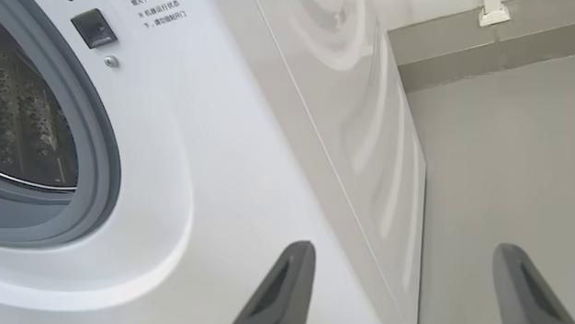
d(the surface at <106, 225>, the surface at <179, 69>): 21.1 centimetres
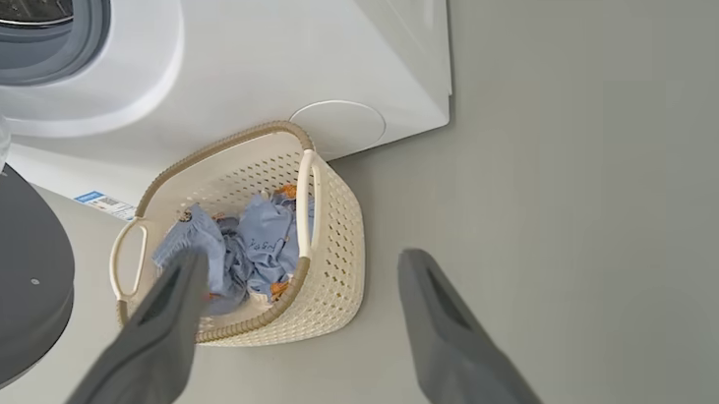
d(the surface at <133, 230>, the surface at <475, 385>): 58.0 centimetres
